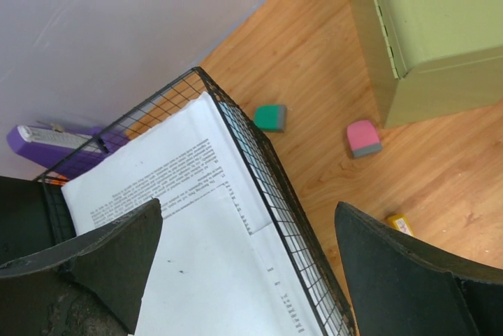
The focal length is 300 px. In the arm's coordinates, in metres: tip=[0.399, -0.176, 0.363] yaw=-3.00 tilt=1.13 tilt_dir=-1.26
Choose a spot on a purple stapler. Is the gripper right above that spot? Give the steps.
Purple stapler: at (42, 143)
Where the gripper would land: (324, 226)
Gap right in the image ≈ -0.389 m
Gap up in the image ≈ 0.116 m
Image right, in the arm's axes = (cos(yaw), sin(yaw)) = (cos(-3.00), sin(-3.00)) = (-0.990, -0.141)
Image up, in the arm's axes = (-sin(yaw), cos(yaw)) = (0.141, -0.990)
Move = gap right * image right + gap up * image up = -0.389 * (-0.990, -0.141) + 0.116 * (0.141, -0.990) = (0.401, -0.060) m
New position = tip + move = (0.399, -0.176) + (0.401, -0.060) = (0.800, -0.236) m
Distance to move = sqrt(0.401^2 + (-0.060)^2) = 0.405 m
Lined up (within 0.02 m)? 0.405 >= 0.02, so no
